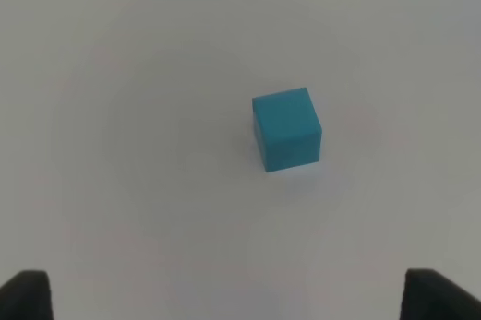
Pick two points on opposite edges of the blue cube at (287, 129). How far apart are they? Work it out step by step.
Actual size ≈ 5.4 cm
Edge pixels: (279, 92), (295, 165)
Size in the image = √((295 - 279)² + (165 - 92)²) = 75 px
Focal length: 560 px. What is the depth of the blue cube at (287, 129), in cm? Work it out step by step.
Distance = focal length · actual size / size in the image = 560 · 5.4 / 75 = 40.3 cm
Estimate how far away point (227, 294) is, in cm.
36.1
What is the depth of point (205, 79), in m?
0.47
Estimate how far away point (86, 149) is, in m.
0.44
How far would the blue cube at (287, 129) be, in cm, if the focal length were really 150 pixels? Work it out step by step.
Distance = focal length · actual size / size in the image = 150 · 5.4 / 75 = 10.8 cm
